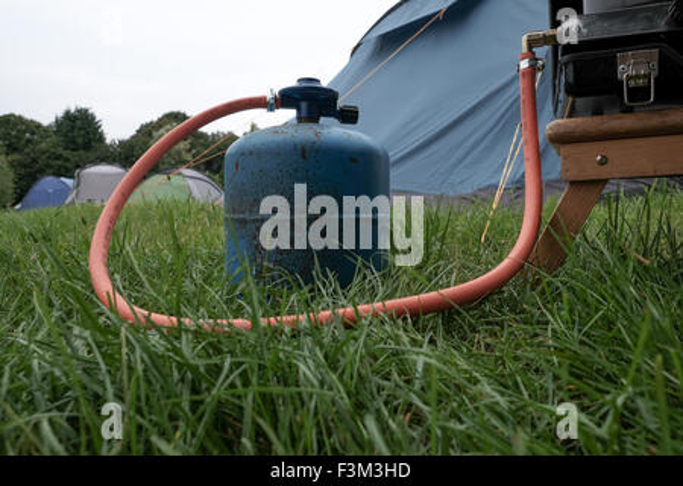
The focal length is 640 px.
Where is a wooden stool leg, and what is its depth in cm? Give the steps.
Location: (565, 224)
Opposite edges: (539, 266), (592, 181)
Apparent span = sqrt((592 - 539)^2 + (266 - 181)^2) = 100 px
Actual span ≈ 12.1 cm
Depth = focal length * actual span / apparent span = 640 * 12.1 / 100 = 77.4 cm
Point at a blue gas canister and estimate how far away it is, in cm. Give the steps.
Location: (307, 193)
Opposite edges: (290, 274), (328, 88)
Apparent span = sqrt((328 - 290)^2 + (274 - 88)^2) = 190 px
Actual span ≈ 24.7 cm
Depth = focal length * actual span / apparent span = 640 * 24.7 / 190 = 83.2 cm
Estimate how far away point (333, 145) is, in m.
0.829
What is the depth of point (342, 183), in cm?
83.8
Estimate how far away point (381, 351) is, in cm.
65.2
